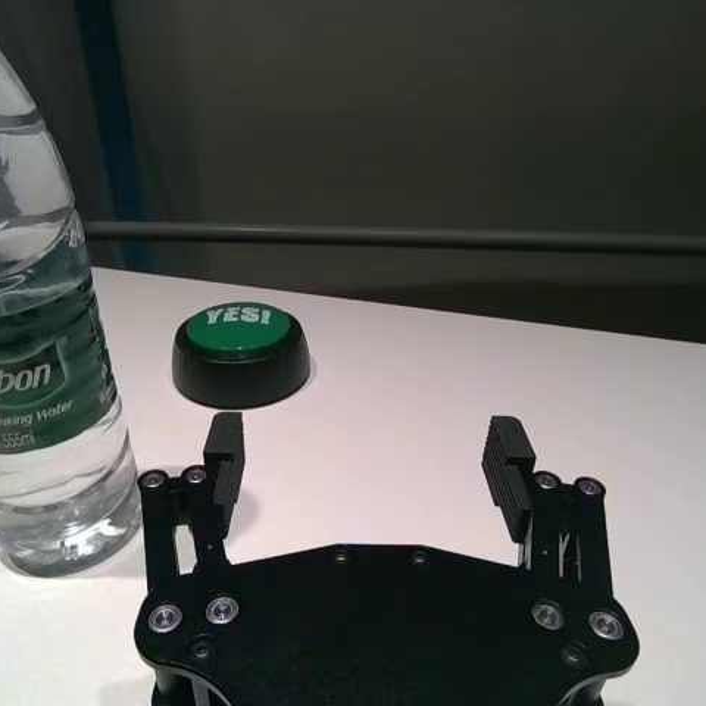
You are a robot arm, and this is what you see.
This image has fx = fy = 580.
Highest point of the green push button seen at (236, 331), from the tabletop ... 1.6 inches
